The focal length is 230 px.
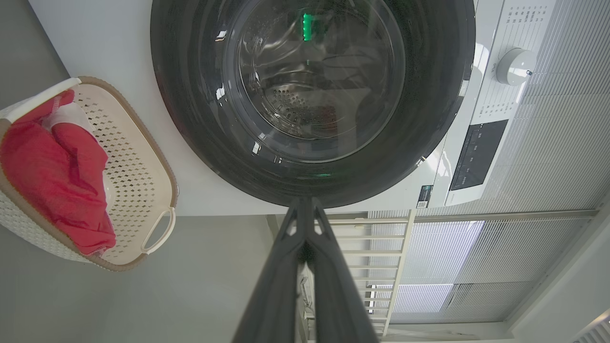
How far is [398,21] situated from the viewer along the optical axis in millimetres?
327

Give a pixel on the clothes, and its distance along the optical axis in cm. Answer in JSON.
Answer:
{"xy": [53, 176], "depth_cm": 33.1}

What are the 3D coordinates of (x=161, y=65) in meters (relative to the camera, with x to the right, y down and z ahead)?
(-0.229, -0.189, 0.360)

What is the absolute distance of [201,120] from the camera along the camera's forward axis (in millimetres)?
412

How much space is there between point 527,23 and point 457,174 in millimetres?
260

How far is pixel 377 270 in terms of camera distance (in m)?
2.193

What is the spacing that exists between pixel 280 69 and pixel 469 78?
1.005 ft

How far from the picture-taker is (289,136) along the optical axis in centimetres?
49.4

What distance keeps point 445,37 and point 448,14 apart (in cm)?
2.8

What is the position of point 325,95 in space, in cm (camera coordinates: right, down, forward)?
(3.8, -16.9, 44.9)

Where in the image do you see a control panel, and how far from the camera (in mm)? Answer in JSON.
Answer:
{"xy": [473, 154], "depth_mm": 432}

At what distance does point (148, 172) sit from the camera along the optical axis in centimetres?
49.5

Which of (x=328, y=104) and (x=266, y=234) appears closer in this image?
(x=328, y=104)

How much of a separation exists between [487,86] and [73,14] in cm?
72.9

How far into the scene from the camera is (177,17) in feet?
1.144

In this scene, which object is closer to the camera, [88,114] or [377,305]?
[88,114]

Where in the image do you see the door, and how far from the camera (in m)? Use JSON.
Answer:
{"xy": [190, 119], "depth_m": 0.407}

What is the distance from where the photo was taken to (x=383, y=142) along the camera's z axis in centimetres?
44.2

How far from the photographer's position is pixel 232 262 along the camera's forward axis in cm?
119.7
